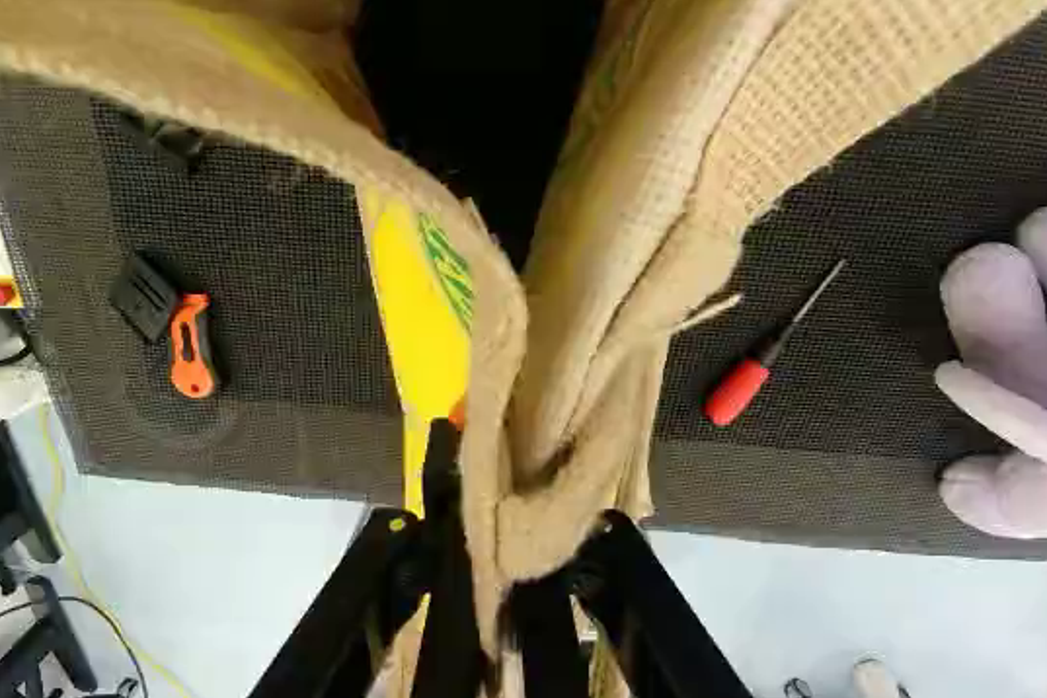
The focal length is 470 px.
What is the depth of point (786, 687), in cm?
151.0
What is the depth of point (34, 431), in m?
1.29
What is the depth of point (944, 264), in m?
0.38
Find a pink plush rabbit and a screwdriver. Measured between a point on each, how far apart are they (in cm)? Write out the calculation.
Pink plush rabbit: at (1022, 379), depth ≈ 33.4 cm
Screwdriver: at (734, 394), depth ≈ 40.4 cm
Gap in the image plane ≈ 18.4 cm
Depth gap = 40.4 - 33.4 = 7.0 cm
Straight-line distance = √(gap in the image plane² + depth gap²) = √(18.4² + 7.0²) = 19.7 cm
